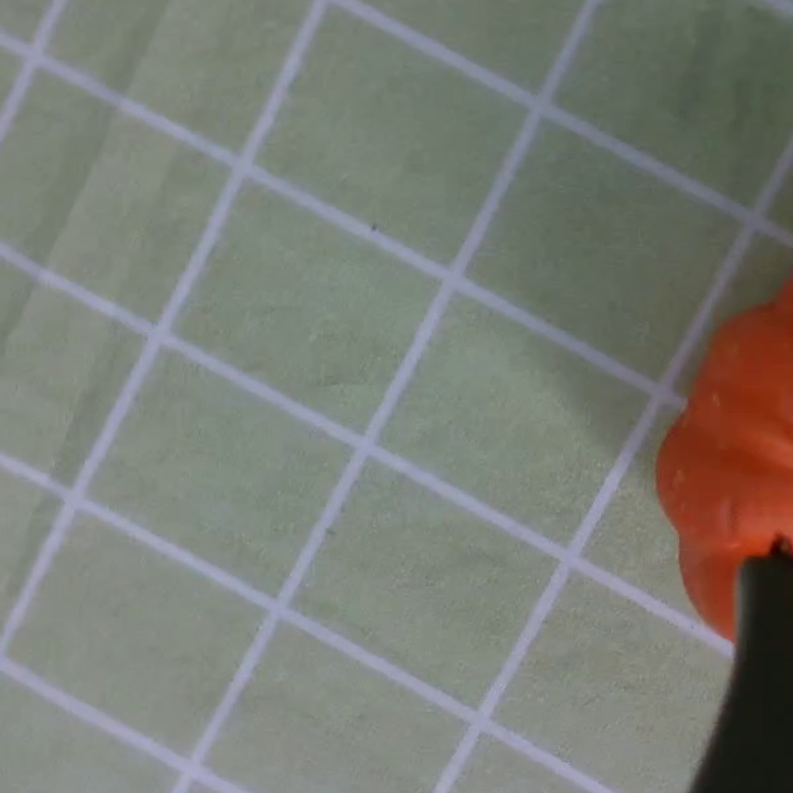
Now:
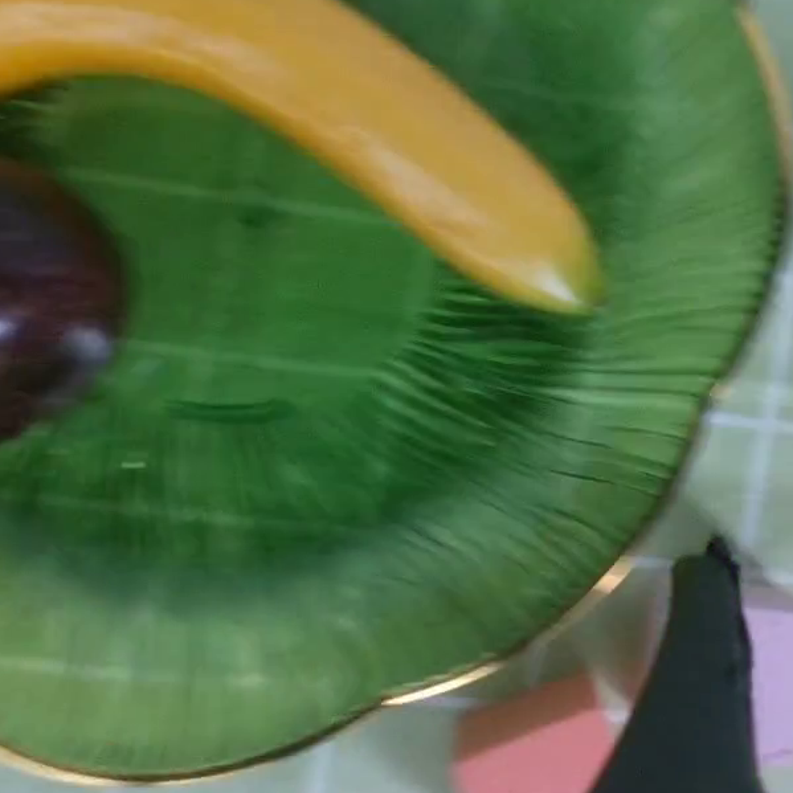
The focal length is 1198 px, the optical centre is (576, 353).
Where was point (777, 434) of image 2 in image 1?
out of view
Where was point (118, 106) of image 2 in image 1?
out of view
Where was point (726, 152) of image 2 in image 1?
out of view
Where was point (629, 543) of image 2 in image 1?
out of view
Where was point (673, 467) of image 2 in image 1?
out of view
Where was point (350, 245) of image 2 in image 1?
out of view
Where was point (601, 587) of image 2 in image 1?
out of view
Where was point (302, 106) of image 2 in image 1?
out of view
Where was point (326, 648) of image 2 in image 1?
out of view
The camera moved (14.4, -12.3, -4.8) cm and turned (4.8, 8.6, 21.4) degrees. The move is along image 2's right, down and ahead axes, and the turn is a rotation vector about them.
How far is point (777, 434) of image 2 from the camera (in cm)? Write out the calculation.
Same point in image 1: out of view, so can't triangulate
Estimated depth ~ 31.6 cm
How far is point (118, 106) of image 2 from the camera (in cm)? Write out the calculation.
Same point in image 1: out of view, so can't triangulate
Estimated depth ~ 30.3 cm
